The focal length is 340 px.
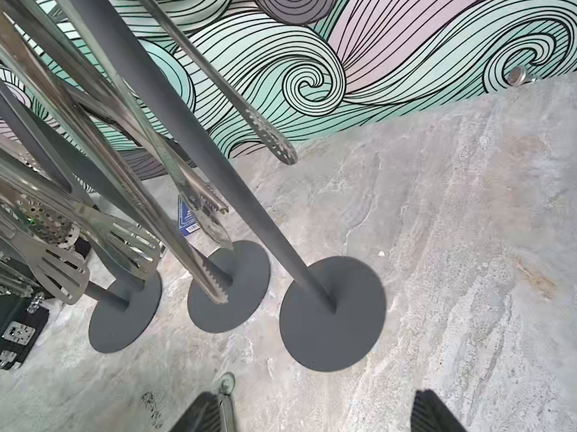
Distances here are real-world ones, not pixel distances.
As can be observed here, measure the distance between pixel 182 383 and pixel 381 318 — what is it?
27.4cm

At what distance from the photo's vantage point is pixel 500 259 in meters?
0.381

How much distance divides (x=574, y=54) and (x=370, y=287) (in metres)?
0.436

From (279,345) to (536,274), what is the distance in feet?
1.011

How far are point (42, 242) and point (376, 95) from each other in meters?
0.500

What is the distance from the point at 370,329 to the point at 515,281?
169 millimetres

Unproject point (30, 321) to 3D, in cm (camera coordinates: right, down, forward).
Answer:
(-46.0, 17.6, 63.4)

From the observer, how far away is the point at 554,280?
0.347 m

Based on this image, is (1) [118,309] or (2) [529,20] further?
(1) [118,309]

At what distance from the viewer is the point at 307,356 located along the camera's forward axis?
40.8 cm

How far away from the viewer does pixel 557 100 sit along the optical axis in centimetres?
47.0

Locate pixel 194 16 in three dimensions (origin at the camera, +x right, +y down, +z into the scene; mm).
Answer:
(-143, -287, 530)

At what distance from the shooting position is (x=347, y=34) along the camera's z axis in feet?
1.674

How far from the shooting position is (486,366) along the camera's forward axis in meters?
0.330

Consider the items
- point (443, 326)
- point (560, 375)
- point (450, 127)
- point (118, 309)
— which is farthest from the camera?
point (118, 309)

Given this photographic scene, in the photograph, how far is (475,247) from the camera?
400mm

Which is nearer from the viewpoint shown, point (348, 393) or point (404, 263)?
point (348, 393)

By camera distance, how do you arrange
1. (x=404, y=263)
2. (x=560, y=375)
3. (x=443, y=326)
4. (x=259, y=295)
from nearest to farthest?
(x=560, y=375) < (x=443, y=326) < (x=404, y=263) < (x=259, y=295)

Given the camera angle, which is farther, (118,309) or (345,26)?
(118,309)

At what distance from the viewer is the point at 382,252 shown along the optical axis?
0.448 metres

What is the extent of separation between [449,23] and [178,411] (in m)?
0.612

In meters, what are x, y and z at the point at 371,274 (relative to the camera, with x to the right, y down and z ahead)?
(0.111, 0.071, 0.436)

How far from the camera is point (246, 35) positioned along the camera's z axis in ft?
1.763
